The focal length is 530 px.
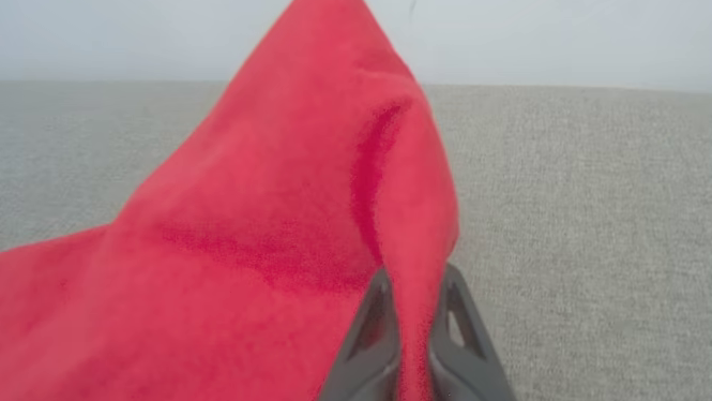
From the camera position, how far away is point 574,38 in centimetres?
43.8

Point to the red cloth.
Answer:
(177, 356)

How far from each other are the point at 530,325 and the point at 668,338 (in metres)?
0.047

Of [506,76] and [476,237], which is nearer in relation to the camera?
[476,237]

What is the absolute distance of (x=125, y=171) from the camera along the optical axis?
30.2cm

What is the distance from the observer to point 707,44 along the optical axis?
0.405 meters

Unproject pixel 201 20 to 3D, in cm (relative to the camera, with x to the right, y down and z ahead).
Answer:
(-13.9, -16.5, 53.4)

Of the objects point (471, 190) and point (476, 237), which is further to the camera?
point (471, 190)

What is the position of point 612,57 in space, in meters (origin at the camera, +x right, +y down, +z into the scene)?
(0.219, -0.123, 0.435)

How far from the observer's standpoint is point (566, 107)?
11.80 inches

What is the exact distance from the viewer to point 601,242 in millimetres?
200

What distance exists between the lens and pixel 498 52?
465 millimetres

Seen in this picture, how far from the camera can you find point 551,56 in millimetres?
452

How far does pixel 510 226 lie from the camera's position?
8.54 inches

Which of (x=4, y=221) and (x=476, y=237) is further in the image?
(x=4, y=221)

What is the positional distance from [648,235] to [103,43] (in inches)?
21.89

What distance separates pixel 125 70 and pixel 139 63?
0.021 m

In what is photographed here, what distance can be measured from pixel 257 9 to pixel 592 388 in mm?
454
